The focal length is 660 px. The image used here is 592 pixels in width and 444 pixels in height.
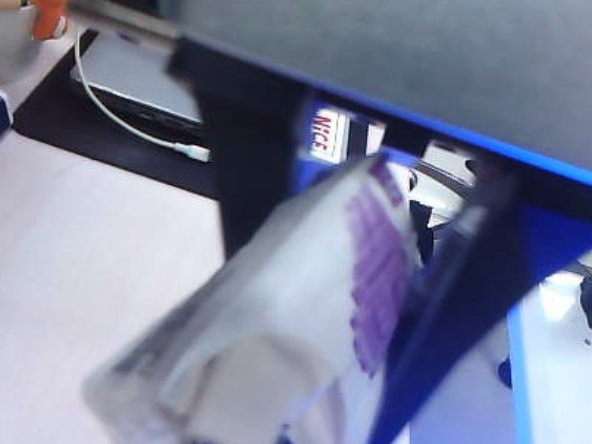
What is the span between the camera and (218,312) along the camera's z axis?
4.32 inches

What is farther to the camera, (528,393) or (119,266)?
(528,393)

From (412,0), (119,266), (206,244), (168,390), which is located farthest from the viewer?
(206,244)

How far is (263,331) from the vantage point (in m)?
0.106

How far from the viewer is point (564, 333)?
1.720ft

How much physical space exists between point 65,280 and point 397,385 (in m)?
0.322

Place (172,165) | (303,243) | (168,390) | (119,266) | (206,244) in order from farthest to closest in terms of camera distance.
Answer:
(172,165), (206,244), (119,266), (303,243), (168,390)

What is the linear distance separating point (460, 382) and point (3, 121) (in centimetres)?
132.4

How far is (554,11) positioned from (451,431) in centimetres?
152.9

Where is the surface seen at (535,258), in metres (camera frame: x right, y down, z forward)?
(0.048, 0.007, 0.132)

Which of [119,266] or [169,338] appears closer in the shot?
[169,338]

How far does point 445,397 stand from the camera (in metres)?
1.530

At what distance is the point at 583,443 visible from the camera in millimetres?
457

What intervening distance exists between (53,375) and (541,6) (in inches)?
14.35

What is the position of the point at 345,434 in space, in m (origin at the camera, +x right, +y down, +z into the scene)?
(0.009, 0.038, 0.121)

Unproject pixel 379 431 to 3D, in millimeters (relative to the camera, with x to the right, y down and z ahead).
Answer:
(18, 44, 143)

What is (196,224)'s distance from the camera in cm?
48.5

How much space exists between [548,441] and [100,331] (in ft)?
0.987

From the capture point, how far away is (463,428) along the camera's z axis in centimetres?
148.6

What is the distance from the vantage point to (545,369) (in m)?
0.494

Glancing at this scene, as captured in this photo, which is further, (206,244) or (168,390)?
(206,244)

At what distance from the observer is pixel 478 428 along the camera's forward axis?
1.498 meters

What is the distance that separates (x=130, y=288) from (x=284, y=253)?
12.86 inches
